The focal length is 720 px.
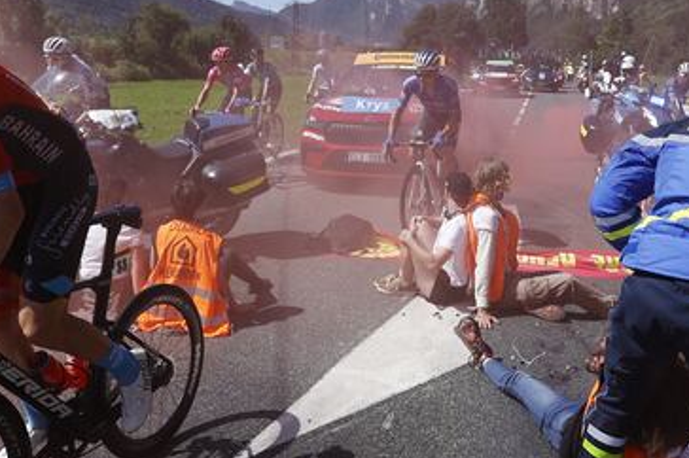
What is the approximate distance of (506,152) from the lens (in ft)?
49.9

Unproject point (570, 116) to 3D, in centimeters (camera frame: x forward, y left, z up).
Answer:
(2367, -760, 377)

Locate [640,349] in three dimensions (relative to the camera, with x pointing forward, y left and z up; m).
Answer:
(2.68, -1.13, -0.46)

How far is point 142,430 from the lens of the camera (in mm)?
3791

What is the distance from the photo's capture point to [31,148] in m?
2.84

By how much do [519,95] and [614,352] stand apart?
124ft

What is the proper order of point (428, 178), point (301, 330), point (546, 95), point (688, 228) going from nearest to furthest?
1. point (688, 228)
2. point (301, 330)
3. point (428, 178)
4. point (546, 95)

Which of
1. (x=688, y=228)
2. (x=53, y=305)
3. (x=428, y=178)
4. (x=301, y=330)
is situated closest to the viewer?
(x=688, y=228)

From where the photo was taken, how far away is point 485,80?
1613 inches

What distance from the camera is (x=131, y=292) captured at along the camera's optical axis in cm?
576

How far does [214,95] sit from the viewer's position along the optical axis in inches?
1185

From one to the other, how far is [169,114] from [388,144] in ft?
51.1

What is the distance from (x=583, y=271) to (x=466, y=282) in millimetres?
1697

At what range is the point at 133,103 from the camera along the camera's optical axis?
28.9 meters

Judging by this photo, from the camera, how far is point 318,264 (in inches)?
277

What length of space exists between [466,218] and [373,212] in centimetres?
393

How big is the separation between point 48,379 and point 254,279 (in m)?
2.71

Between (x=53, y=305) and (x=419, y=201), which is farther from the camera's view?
(x=419, y=201)

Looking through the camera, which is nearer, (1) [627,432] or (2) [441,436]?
(1) [627,432]

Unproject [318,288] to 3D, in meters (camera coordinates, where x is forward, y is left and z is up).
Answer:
(6.28, 0.21, -0.52)

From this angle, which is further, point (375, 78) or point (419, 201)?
point (375, 78)

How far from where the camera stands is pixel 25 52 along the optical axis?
51.0m

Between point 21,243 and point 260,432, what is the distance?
1624 millimetres
